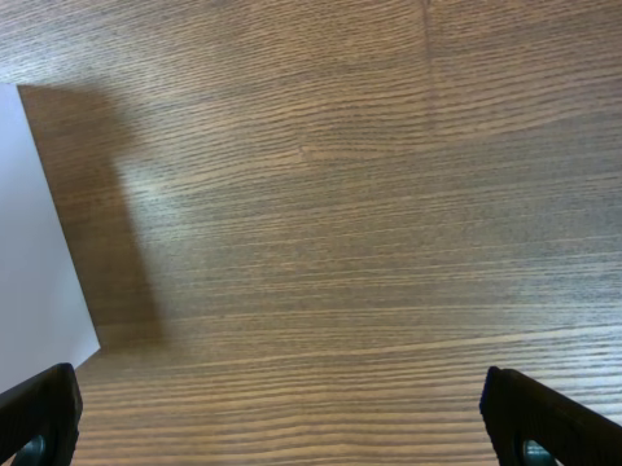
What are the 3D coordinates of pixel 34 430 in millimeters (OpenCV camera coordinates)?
(-51, 37, 75)

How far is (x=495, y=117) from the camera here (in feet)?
0.757

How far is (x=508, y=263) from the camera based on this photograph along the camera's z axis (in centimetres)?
24.9

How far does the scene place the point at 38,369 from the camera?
239 mm

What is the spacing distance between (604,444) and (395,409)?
0.765 feet

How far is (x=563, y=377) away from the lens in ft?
0.856

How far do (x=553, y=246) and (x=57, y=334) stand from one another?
305 millimetres

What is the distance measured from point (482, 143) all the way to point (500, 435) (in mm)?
179

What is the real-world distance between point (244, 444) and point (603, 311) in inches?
9.79

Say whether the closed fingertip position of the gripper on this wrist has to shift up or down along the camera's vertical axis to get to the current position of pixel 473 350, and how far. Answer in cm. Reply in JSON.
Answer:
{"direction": "down", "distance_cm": 3.8}

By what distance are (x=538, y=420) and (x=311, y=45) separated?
212mm

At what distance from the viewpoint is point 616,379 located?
25.7 cm

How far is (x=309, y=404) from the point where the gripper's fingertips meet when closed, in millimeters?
210

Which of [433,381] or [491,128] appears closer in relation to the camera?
[491,128]

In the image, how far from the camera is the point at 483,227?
245mm

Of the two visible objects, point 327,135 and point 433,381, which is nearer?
point 327,135

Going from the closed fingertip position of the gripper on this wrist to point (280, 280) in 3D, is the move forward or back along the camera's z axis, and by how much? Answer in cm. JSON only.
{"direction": "forward", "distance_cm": 17.4}

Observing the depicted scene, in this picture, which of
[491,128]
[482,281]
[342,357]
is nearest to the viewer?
[491,128]

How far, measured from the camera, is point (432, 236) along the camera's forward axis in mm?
250

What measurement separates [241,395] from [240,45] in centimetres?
22.8

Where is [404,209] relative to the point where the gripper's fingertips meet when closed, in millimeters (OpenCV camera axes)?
(59, -49, 153)

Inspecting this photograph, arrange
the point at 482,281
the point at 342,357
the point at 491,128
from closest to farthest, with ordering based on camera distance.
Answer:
1. the point at 491,128
2. the point at 482,281
3. the point at 342,357

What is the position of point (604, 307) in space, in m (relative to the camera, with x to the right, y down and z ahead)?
(0.169, 0.043, 0.248)

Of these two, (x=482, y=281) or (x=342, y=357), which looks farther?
(x=342, y=357)

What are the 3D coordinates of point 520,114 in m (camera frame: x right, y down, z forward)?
(0.112, -0.064, 0.229)

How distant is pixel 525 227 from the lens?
243mm

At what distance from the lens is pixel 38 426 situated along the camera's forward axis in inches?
2.98
